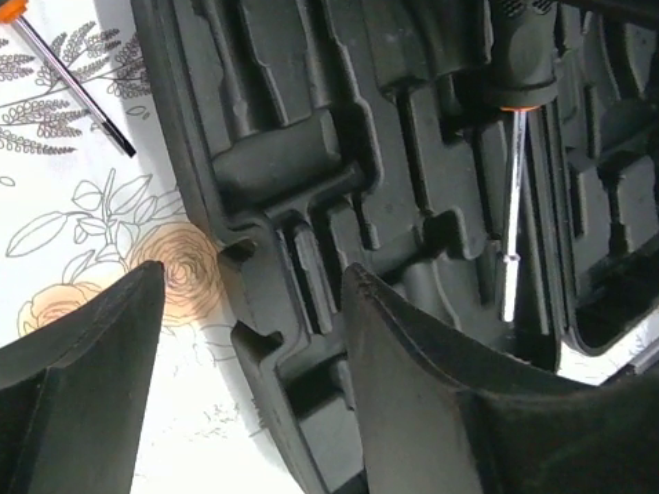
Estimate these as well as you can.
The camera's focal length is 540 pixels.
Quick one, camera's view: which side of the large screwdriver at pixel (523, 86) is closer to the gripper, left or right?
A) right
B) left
B
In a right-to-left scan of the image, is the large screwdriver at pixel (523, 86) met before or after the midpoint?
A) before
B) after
A
